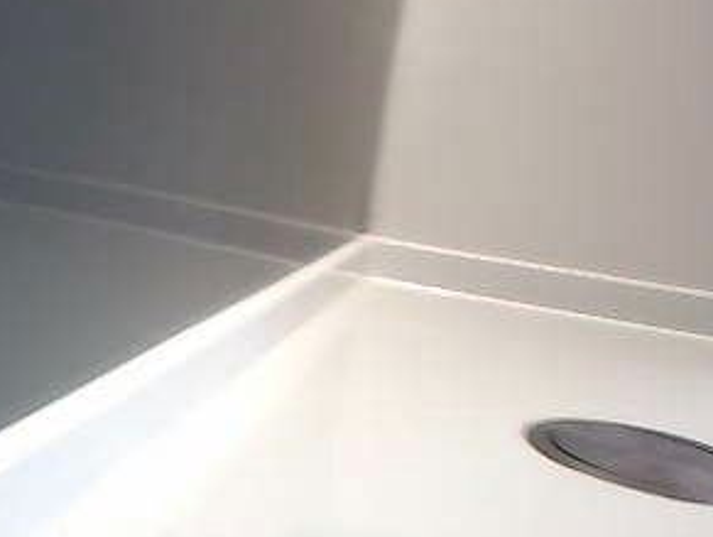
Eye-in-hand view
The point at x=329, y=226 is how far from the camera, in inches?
approx. 45.8 in
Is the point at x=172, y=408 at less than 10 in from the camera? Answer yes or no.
no
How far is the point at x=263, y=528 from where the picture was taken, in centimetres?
approx. 56.0 cm
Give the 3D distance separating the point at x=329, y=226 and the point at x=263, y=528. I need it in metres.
approx. 0.629 m
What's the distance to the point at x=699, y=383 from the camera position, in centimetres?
approx. 107.7 cm
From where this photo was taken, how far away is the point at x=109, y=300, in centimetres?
approx. 60.2 cm
